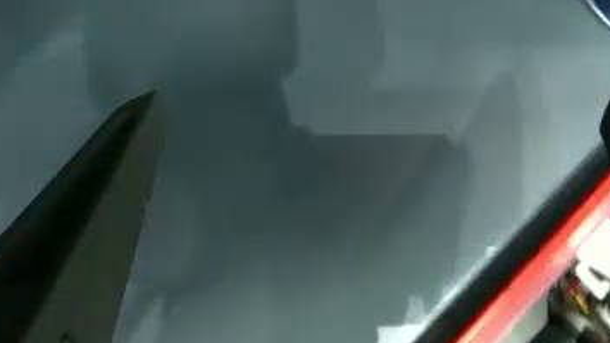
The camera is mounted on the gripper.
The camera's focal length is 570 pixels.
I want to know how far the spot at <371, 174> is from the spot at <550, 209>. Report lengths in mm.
56 millimeters
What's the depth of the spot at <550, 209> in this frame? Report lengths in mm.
168 millimeters
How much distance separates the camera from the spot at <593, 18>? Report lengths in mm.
171 millimeters
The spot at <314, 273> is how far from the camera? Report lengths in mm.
169 millimeters
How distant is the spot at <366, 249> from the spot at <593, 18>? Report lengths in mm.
102 millimeters
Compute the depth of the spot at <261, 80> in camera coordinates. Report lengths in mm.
173 millimeters
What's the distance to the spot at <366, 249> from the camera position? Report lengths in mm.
169 millimeters
